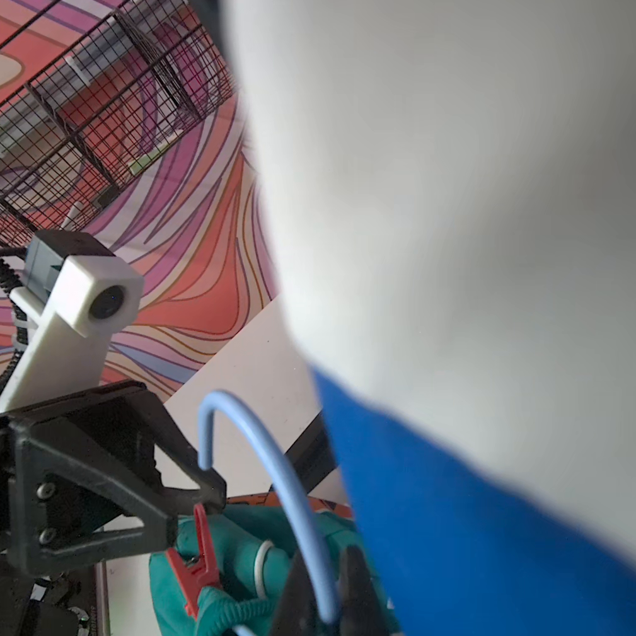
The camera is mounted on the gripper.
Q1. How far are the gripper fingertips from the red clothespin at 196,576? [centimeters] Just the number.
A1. 12

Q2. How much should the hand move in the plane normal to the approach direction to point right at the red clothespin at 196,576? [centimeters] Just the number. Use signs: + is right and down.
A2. [-6, 9]

